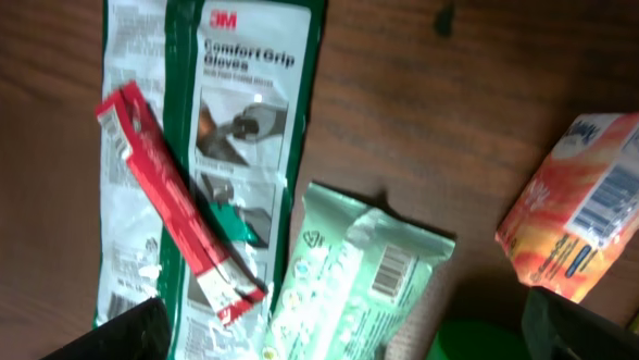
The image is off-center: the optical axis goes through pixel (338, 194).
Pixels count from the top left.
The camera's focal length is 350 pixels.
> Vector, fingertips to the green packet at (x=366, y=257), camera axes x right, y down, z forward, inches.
(0.6, -0.1, 3.5)
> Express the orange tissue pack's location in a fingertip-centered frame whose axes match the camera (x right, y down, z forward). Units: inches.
(3.9, -1.7, 1.1)
